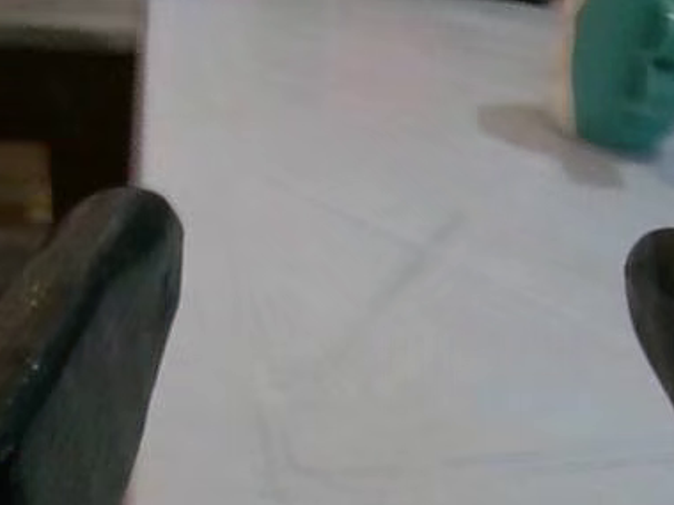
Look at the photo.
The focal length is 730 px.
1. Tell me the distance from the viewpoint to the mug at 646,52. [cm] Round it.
Roughly 31 cm.
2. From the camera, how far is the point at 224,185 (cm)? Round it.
Roughly 28 cm.
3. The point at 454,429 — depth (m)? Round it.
Roughly 0.18 m.
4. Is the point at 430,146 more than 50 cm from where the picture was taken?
No.
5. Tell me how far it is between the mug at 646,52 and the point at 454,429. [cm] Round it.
Roughly 22 cm.
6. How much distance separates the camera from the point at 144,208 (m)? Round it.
Roughly 0.09 m.
